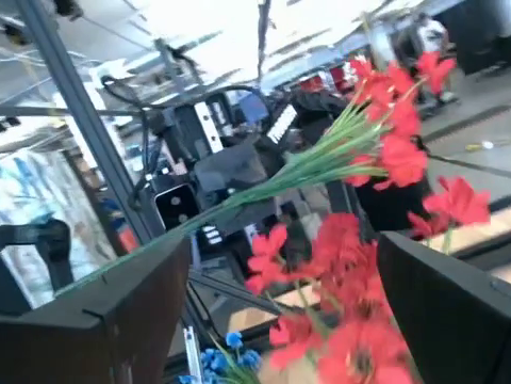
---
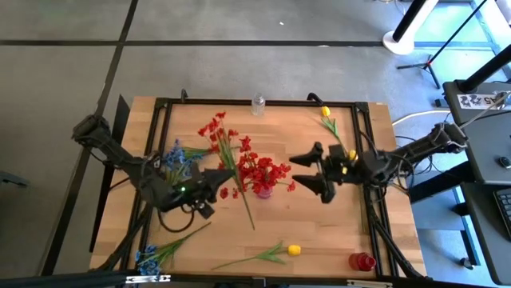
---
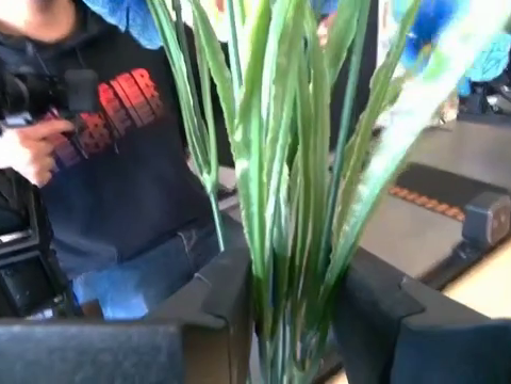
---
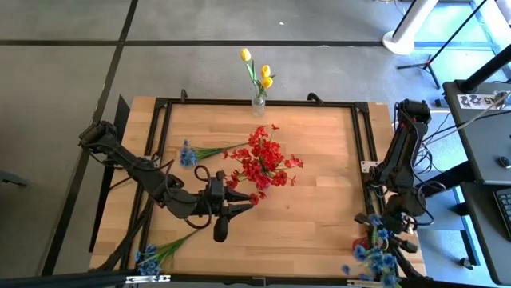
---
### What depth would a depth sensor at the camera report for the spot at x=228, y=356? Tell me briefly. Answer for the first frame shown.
The spot at x=228, y=356 is at a depth of 0.671 m.

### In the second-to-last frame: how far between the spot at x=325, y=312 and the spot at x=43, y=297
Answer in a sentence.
The straight-line distance between the spot at x=325, y=312 and the spot at x=43, y=297 is 0.356 m.

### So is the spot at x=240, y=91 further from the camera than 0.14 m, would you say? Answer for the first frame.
yes

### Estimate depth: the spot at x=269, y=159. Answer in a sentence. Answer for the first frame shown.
Seen from the camera, the spot at x=269, y=159 lies at a depth of 0.292 m.

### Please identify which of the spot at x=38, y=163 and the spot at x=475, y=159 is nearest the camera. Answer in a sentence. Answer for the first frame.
From the camera's viewpoint, the closer of the spot at x=38, y=163 and the spot at x=475, y=159 is the spot at x=38, y=163.

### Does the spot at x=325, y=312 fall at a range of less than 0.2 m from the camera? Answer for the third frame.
yes

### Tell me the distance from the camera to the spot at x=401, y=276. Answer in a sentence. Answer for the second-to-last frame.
The photo places the spot at x=401, y=276 at a depth of 0.074 m.

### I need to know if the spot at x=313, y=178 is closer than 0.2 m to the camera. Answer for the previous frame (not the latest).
yes

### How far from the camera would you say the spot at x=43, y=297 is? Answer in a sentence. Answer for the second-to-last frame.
The estimated depth of the spot at x=43, y=297 from the camera is 0.347 m.

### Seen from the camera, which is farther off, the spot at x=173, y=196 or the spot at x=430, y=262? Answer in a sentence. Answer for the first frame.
In terms of distance to the camera, between the spot at x=173, y=196 and the spot at x=430, y=262 the larger belongs to the spot at x=173, y=196.

